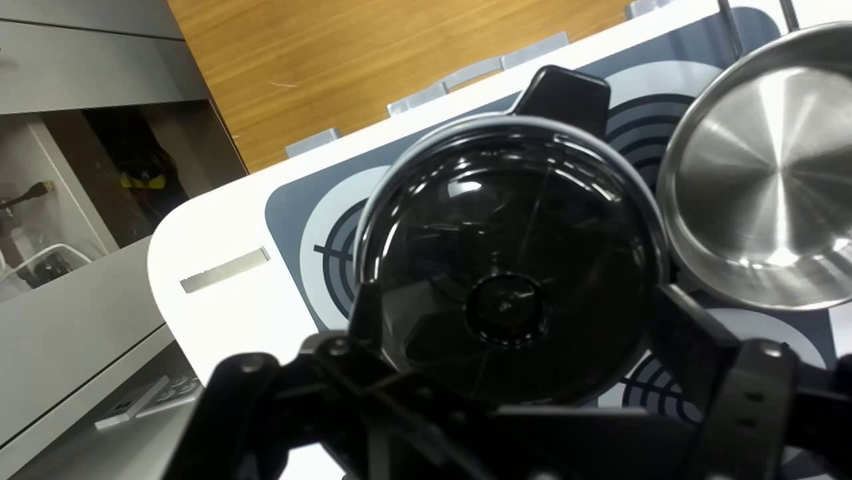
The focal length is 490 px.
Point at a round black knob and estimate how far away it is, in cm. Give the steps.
Location: (508, 311)
Opposite edges: (467, 319), (541, 301)
Size in pixels = sqrt((541 - 467)**2 + (319 - 301)**2) = 76 px
Physical size ~ 2.6 cm
Depth = focal length * physical size / size in pixels = 490 * 2.6 / 76 = 16.8 cm
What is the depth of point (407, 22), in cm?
69.4
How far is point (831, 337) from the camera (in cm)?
24.7
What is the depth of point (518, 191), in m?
0.160
